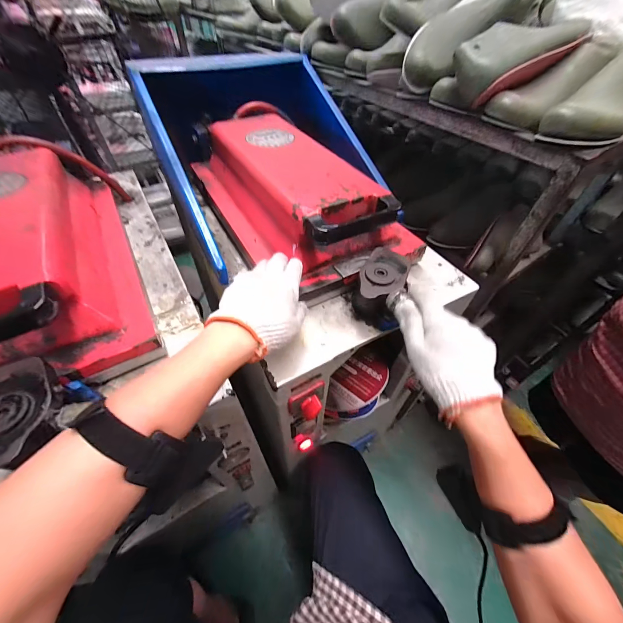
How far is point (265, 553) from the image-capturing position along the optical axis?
0.916 metres

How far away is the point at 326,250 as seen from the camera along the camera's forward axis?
1.490 ft

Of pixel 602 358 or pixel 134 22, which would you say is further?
pixel 134 22

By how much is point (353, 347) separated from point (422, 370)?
11.7cm

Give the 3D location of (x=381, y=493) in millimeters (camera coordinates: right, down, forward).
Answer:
(260, 677, 1076)

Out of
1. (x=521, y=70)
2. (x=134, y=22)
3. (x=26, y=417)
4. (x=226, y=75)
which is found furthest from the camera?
(x=134, y=22)

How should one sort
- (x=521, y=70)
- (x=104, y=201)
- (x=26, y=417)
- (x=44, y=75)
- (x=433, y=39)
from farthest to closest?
(x=44, y=75)
(x=104, y=201)
(x=433, y=39)
(x=521, y=70)
(x=26, y=417)

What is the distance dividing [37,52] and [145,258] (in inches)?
33.42

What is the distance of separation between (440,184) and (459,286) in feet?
1.115

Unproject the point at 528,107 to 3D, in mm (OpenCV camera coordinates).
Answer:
(310, -292, 414)

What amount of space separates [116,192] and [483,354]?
778 mm

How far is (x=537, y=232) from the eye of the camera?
48.0 centimetres

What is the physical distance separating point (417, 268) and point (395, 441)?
2.690 feet

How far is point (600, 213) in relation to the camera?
60.9cm

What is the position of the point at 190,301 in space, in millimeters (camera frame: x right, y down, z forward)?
(-198, -16, 475)

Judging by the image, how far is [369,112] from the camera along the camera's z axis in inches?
41.57

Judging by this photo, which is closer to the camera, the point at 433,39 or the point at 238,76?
the point at 433,39

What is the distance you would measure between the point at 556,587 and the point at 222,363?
358mm

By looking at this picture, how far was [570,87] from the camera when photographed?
44.1cm

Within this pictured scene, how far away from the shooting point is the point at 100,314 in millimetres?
365

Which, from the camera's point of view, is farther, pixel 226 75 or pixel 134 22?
pixel 134 22

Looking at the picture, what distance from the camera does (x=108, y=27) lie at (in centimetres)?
138.2

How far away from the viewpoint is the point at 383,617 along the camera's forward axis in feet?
1.381
